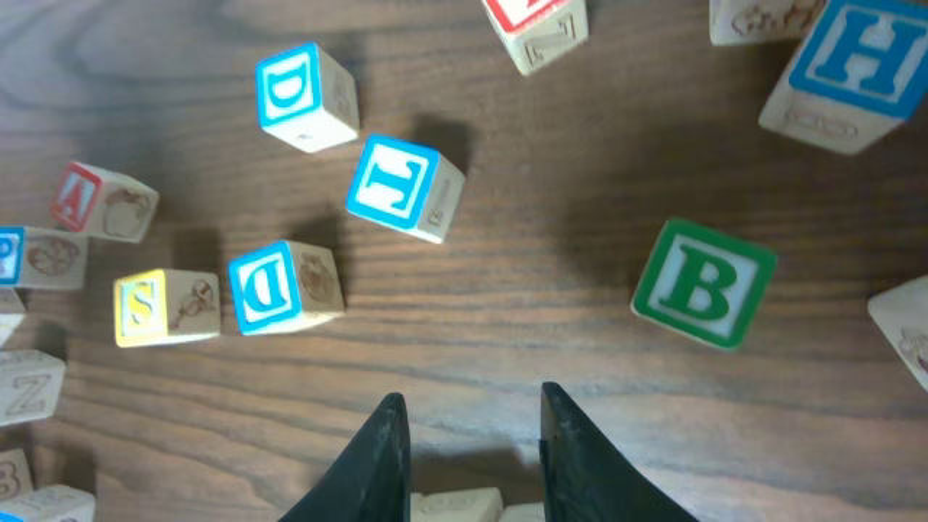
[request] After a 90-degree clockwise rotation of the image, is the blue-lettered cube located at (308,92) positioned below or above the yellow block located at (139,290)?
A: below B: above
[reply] A
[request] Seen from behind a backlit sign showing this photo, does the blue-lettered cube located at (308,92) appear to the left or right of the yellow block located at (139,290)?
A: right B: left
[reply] B
